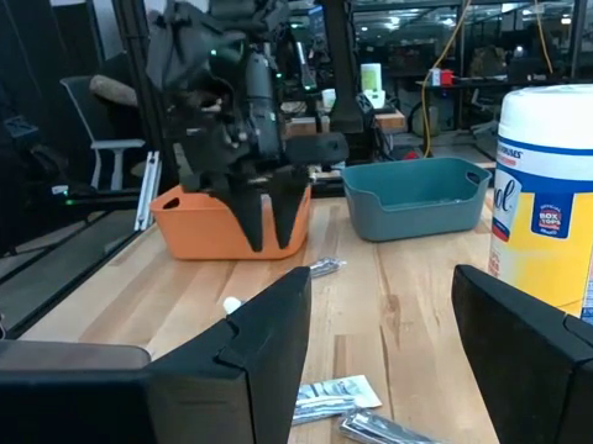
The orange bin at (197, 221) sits 49 cm from the camera.
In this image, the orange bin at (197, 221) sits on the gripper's left.
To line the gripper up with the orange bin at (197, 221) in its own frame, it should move 20 cm to the left and 12 cm down.
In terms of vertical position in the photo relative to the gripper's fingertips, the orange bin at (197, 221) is further up.
